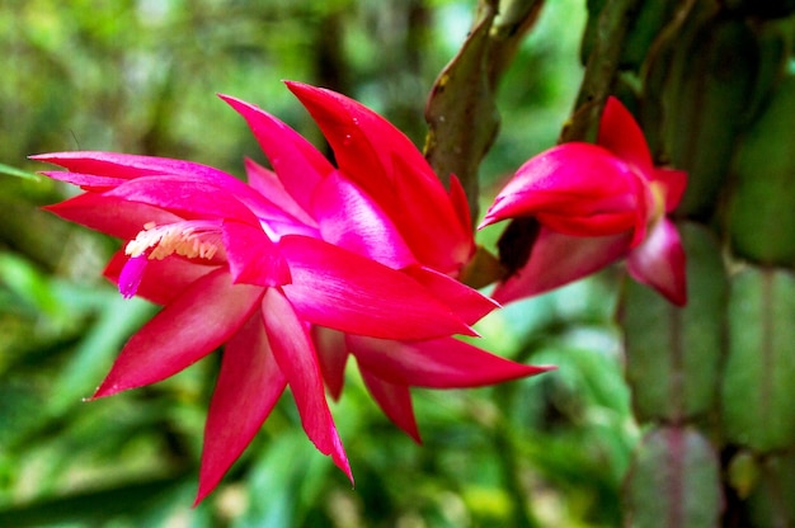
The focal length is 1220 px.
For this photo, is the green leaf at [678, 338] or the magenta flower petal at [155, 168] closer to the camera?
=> Looks like the magenta flower petal.
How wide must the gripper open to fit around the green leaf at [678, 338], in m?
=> Maybe 0.017 metres.
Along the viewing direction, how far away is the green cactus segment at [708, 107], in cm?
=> 20.6 centimetres from the camera.
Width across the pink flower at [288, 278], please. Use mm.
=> It measures about 53 millimetres.
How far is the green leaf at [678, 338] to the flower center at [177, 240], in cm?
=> Around 9.4 centimetres.
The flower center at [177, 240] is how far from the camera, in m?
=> The camera is 0.145 metres from the flower center at [177, 240].
